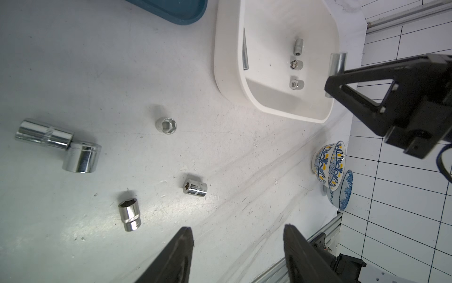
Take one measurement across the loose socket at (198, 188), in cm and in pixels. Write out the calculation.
True size ≈ 3.1 cm
Edge pixels: (183, 185), (207, 190)
Size in pixels = sqrt((207 - 183)^2 + (190 - 185)^2) = 25 px
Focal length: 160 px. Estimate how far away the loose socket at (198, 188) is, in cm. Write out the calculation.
Depth = focal length * true size / size in pixels = 160 * 3.1 / 25 = 19.8 cm
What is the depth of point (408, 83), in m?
0.128
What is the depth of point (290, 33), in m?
0.282
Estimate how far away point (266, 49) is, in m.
0.255
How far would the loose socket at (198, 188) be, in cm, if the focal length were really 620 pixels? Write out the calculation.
Depth = focal length * true size / size in pixels = 620 * 3.1 / 25 = 76.9 cm
